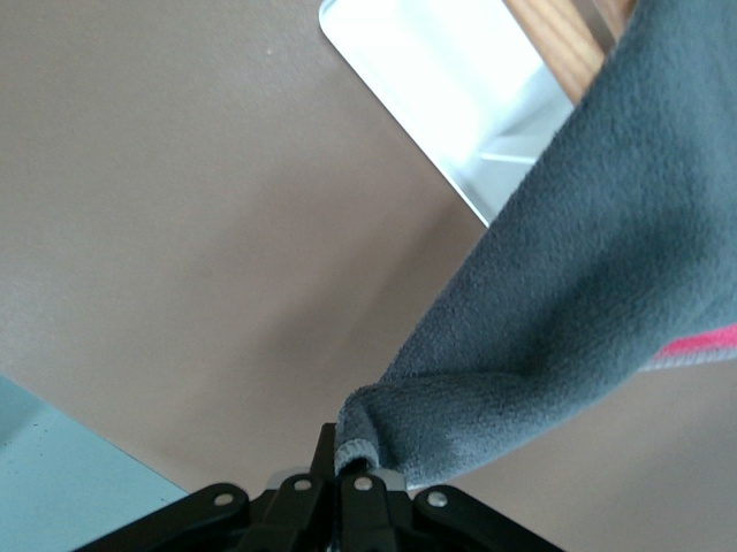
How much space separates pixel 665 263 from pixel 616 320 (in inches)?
0.91

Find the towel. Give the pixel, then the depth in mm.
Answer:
(575, 311), 144 mm

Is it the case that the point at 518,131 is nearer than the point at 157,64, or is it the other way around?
the point at 157,64

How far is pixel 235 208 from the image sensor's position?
0.863ft

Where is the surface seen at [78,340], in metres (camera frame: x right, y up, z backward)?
(-0.183, -0.037, -0.276)

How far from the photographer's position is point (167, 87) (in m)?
0.239

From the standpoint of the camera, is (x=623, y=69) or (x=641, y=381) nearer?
(x=623, y=69)

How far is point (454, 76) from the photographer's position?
252mm

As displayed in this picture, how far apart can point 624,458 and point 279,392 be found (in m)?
0.284

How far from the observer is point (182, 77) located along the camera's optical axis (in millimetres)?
238

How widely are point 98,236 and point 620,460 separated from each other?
41.5 centimetres

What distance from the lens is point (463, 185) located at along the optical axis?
0.273 m

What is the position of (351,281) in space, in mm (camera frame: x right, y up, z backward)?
(-13, 0, -286)

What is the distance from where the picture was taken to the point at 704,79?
135mm

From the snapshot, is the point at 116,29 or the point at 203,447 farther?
the point at 203,447

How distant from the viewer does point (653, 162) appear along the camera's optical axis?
138 mm

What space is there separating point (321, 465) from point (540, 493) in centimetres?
30.1

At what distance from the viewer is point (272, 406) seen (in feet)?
1.008
